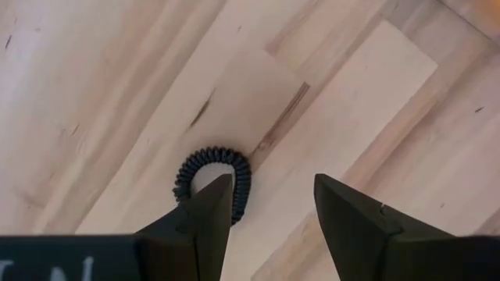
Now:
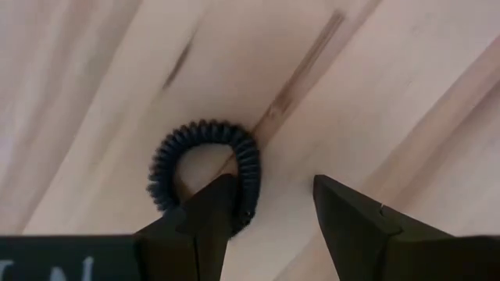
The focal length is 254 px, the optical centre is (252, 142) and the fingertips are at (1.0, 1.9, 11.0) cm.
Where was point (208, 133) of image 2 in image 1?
[219, 155]
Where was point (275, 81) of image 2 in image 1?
[264, 125]
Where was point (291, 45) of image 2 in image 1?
[274, 100]
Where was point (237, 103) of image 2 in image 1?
[238, 137]
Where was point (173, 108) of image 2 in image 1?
[195, 139]
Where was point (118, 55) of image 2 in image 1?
[161, 105]
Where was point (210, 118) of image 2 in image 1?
[220, 145]
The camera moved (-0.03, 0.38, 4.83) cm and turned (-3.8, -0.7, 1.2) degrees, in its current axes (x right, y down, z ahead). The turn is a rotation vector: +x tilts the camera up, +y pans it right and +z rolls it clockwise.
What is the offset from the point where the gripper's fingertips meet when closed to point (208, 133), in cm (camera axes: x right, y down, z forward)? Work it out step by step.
In image 1: (219, 155)
Lens distortion: small
With the camera's turn undone = (219, 155) rotated by (3.8, 0.7, -1.2) degrees = (222, 139)
Disparity in x = 222 - 208 = 14 px
Pixels from centre = 222 - 252 = -30 px
Depth = (focal length × move right - pixels from centre × move ahead) / disparity = (254 × (-0.03) - (-30) × 4.83) / 14 = (-7.62 - (-144.9)) / 14 = 137.28 / 14 = 9.8 cm
Right of the camera = (x - centre x) × depth / focal length = (208 - 252) × 9.8 / 254 = -1.7 cm
Down from the camera = (y - centre y) × depth / focal length = (133 - 142) × 9.8 / 254 = -0.3 cm
From the fingertips = (right, down, depth) - fingertips = (-1.7, -0.3, 9.8) - (1.0, 1.9, 11.0) = (-2.7, -2.2, -1.2) cm
Is that point where the fingertips would close? no
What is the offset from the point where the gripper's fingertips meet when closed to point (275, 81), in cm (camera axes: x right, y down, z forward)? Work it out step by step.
In image 1: (264, 125)
Lens distortion: small
With the camera's turn undone = (264, 125) rotated by (3.8, 0.7, -1.2) degrees = (267, 108)
Disparity in y = 108 - 81 = 27 px
Pixels from centre = 108 - 142 = -34 px
Depth = (focal length × move down - pixels from centre × move ahead) / disparity = (254 × 0.38 - (-34) × 4.83) / 27 = (96.52 - (-164.22)) / 27 = 260.74 / 27 = 9.7 cm
Right of the camera = (x - centre x) × depth / focal length = (275 - 252) × 9.7 / 254 = 0.9 cm
Down from the camera = (y - centre y) × depth / focal length = (81 - 142) × 9.7 / 254 = -2.3 cm
From the fingertips = (right, down, depth) - fingertips = (0.9, -2.3, 9.7) - (1.0, 1.9, 11.0) = (-0.1, -4.2, -1.3) cm
Is that point where the fingertips would close? no
